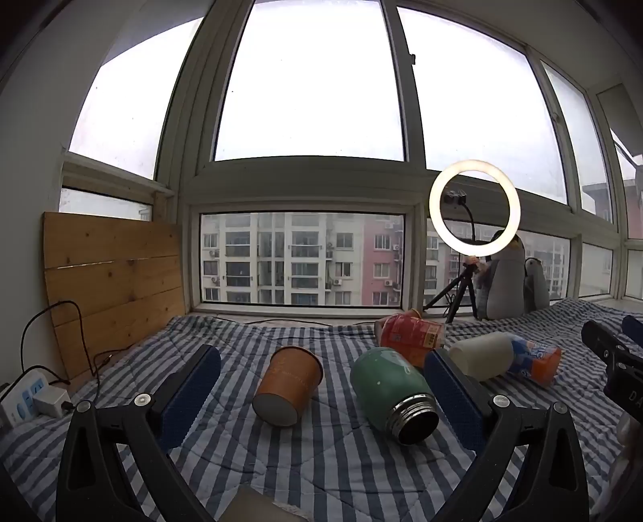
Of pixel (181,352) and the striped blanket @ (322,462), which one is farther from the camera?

That would be pixel (181,352).

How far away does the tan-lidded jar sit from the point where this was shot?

I can't see the tan-lidded jar here.

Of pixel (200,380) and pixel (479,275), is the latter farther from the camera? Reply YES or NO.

YES

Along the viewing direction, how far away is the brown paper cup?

248 millimeters or so.

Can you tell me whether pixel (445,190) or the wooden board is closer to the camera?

Should be the wooden board.

